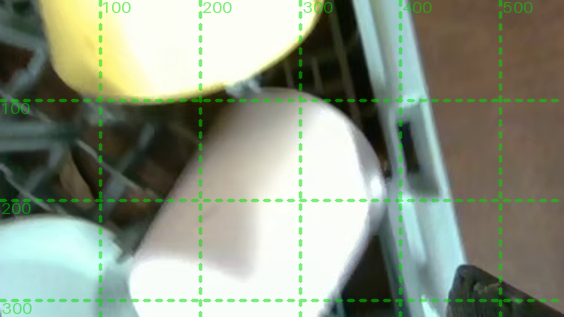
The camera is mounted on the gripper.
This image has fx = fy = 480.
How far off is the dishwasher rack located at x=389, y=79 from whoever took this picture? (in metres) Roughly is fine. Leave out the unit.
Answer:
0.15
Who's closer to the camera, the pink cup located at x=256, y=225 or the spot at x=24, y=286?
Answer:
pink cup located at x=256, y=225
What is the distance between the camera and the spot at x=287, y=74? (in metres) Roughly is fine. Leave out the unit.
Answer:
0.24
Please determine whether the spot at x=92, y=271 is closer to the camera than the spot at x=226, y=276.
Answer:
no
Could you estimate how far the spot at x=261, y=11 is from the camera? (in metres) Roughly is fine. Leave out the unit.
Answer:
0.15
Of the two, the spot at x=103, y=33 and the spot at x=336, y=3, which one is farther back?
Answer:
spot at x=336, y=3
